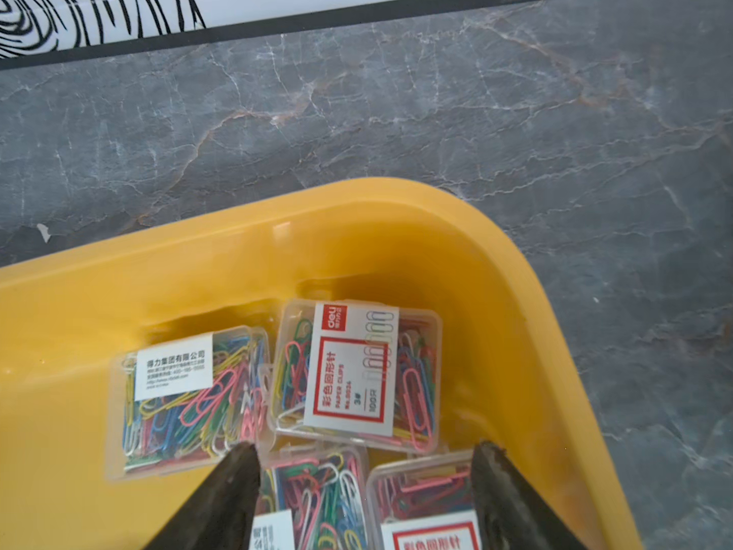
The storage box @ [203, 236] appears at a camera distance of 110 mm.
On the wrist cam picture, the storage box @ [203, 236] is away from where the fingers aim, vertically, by 46 mm up.
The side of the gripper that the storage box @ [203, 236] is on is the left.
